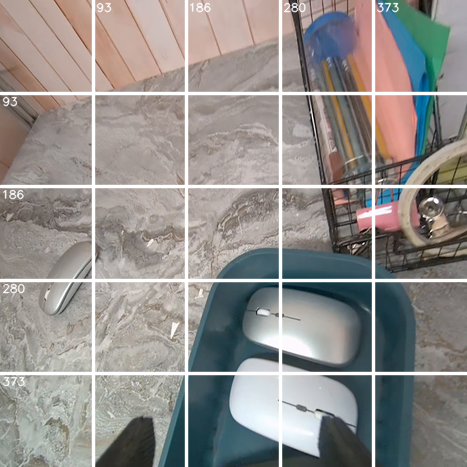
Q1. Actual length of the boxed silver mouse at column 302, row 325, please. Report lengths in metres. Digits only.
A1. 0.107

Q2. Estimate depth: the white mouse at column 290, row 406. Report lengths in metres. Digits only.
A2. 0.245

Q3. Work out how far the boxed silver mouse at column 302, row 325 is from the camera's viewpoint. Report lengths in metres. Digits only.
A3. 0.269

